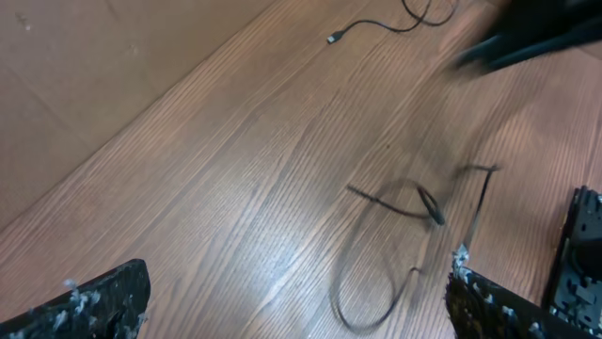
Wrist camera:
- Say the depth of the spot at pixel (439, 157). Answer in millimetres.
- ~586 mm
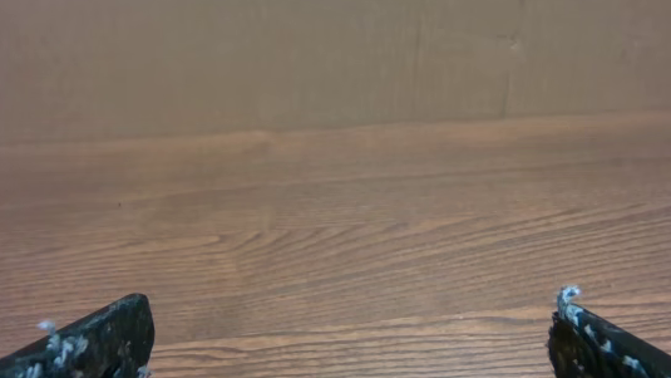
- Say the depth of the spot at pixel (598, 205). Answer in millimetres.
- ~422 mm
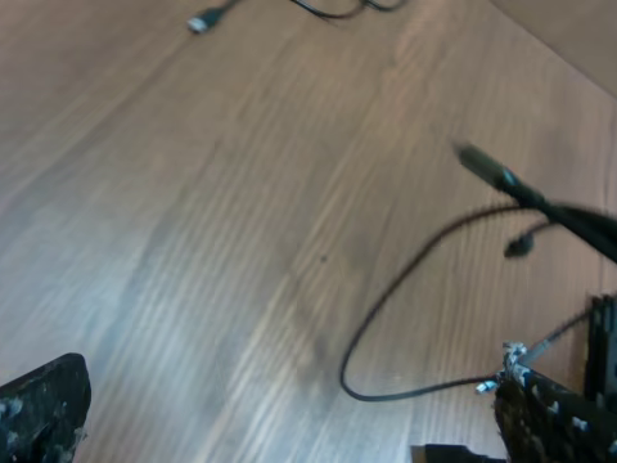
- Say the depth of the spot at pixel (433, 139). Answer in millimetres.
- ~525 mm
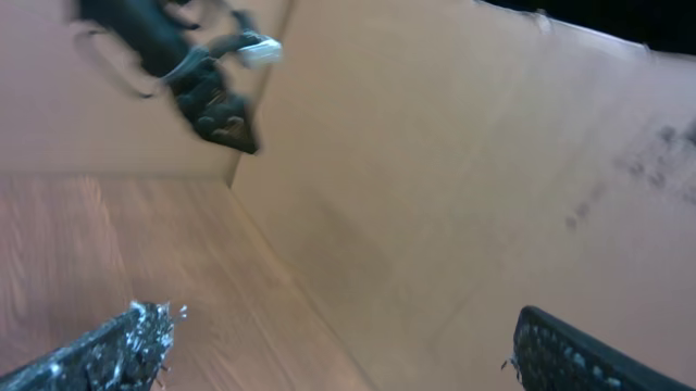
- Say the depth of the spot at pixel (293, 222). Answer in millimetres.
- ~969 mm
